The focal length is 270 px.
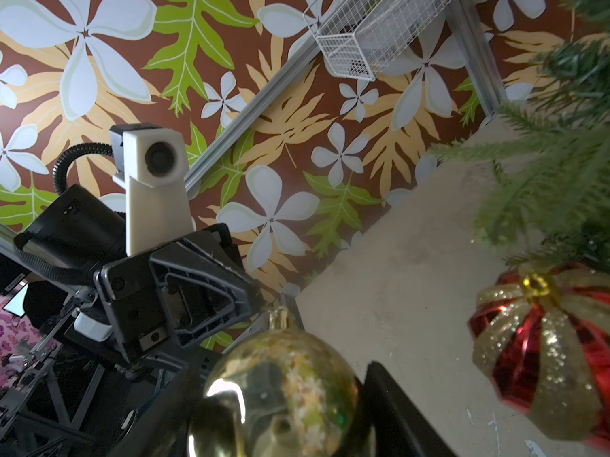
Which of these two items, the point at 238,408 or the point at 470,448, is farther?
the point at 470,448

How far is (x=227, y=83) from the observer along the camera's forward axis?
1.804 feet

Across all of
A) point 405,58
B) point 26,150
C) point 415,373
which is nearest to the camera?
point 415,373

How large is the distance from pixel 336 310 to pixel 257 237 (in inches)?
10.23

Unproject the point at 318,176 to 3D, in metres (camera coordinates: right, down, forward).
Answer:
(0.030, -0.124, 0.692)

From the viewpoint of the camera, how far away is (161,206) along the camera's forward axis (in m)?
0.19

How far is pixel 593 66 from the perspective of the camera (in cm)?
15.8

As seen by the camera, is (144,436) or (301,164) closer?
(144,436)

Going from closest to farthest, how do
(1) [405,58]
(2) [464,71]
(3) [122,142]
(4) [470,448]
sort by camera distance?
(3) [122,142] < (4) [470,448] < (1) [405,58] < (2) [464,71]

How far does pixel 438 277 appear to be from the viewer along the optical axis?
52.9 cm

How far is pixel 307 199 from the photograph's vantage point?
2.327 ft

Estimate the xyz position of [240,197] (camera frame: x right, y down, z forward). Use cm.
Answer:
(-16.1, -7.0, 65.5)

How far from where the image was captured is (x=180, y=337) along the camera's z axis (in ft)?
0.59

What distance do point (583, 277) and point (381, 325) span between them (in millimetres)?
446

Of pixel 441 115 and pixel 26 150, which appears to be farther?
pixel 441 115

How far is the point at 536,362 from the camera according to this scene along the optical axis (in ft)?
0.40

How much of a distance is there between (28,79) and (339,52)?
574mm

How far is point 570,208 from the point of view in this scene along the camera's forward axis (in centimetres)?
10.6

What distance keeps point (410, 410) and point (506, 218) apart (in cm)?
7.1

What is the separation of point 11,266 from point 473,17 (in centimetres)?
120.7

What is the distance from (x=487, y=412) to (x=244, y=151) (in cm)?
58.5

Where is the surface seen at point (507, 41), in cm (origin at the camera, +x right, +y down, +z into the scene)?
(42.2, -36.7, 61.3)

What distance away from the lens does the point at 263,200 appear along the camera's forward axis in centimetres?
67.5
